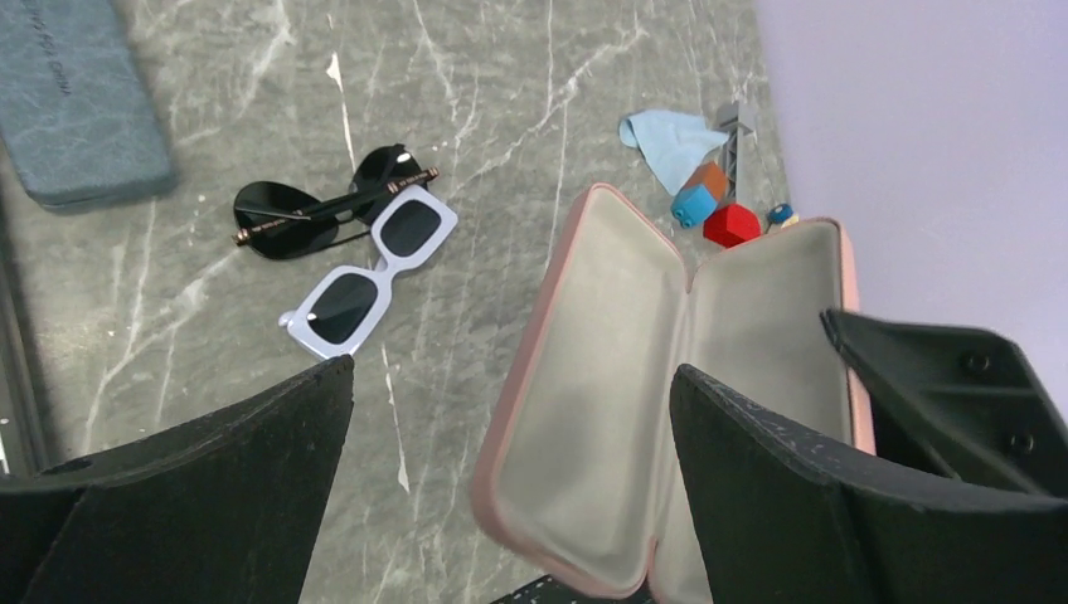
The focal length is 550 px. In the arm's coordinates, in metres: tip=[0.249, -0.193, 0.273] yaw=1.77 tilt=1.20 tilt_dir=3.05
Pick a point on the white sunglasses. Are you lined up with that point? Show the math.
White sunglasses: at (370, 278)
Spot straight below the gripper: (290, 397)
Error right in the picture ≈ 0.038 m
Error up in the picture ≈ 0.080 m
Picture right, in the arm's axes = (cos(yaw), sin(yaw)) = (cos(1.77), sin(1.77)) = (-0.198, 0.980)
Picture up, in the arm's axes = (-sin(yaw), cos(yaw)) = (-0.980, -0.198)
Move = error right * picture right + error up * picture up = 0.038 * (-0.198, 0.980) + 0.080 * (-0.980, -0.198) = (-0.086, 0.021) m
Goal = tip + move = (0.249, -0.193) + (-0.086, 0.021) = (0.163, -0.172) m
Distance to move = sqrt((-0.086)^2 + 0.021^2) = 0.089 m
Lined up (within 0.02 m)? 0.089 >= 0.02, so no
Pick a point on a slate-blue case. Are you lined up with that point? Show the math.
Slate-blue case: at (76, 107)
Spot straight below the gripper: (290, 397)
Error right in the picture ≈ -0.128 m
Error up in the picture ≈ 0.144 m
Picture right, in the arm's axes = (cos(yaw), sin(yaw)) = (cos(1.77), sin(1.77)) = (-0.198, 0.980)
Picture up, in the arm's axes = (-sin(yaw), cos(yaw)) = (-0.980, -0.198)
Move = error right * picture right + error up * picture up = -0.128 * (-0.198, 0.980) + 0.144 * (-0.980, -0.198) = (-0.116, -0.154) m
Goal = tip + move = (0.249, -0.193) + (-0.116, -0.154) = (0.133, -0.347) m
Distance to move = sqrt((-0.116)^2 + (-0.154)^2) = 0.193 m
Lined up (within 0.02 m)? 0.193 >= 0.02, so no
